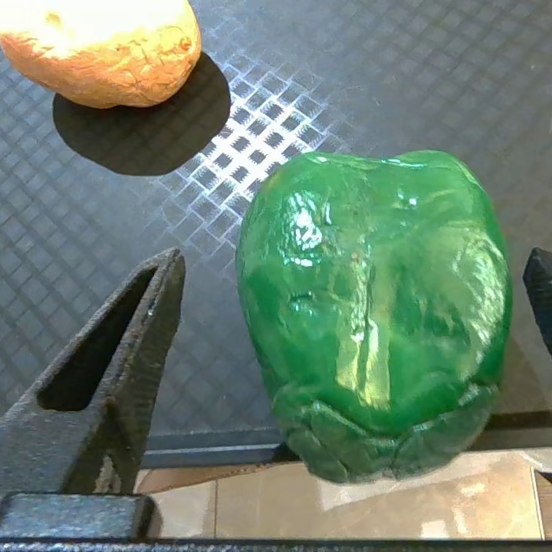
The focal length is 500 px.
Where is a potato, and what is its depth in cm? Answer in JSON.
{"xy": [94, 47], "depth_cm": 19.7}
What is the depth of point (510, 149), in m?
0.197
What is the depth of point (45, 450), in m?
0.072
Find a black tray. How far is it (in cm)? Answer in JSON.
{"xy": [14, 252], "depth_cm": 22.4}
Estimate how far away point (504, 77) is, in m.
0.210
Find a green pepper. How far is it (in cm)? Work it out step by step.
Position in the image: (375, 307)
Opposite edges: (363, 157), (391, 477)
Apparent span = √((391 − 363)² + (477 − 157)²) = 321 px
True span ≈ 8.3 cm
Distance = focal length × true span ÷ apparent span = 500 × 8.3 ÷ 321 = 12.9 cm
